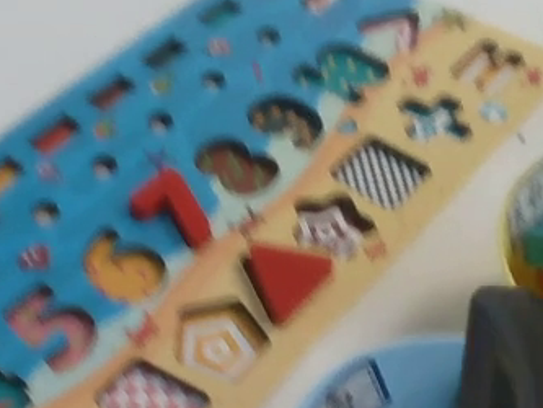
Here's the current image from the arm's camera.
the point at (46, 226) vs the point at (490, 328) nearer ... point at (490, 328)
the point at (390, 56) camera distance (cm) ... 50.5
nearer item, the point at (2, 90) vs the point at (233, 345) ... point at (233, 345)
